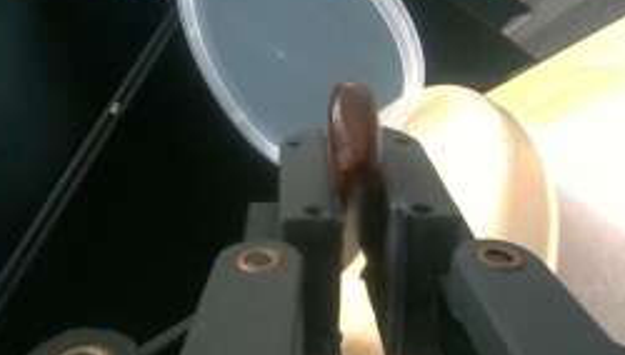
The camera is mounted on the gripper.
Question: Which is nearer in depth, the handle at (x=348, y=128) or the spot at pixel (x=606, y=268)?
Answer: the handle at (x=348, y=128)

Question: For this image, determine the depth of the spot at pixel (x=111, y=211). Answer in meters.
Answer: about 1.197 meters

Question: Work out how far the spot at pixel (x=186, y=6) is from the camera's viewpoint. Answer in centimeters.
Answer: about 28.3 centimeters

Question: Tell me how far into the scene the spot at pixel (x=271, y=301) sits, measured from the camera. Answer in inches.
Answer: about 2.6 inches

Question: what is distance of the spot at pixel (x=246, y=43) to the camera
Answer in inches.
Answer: about 10.9 inches

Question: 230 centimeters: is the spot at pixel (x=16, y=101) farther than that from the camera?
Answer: no

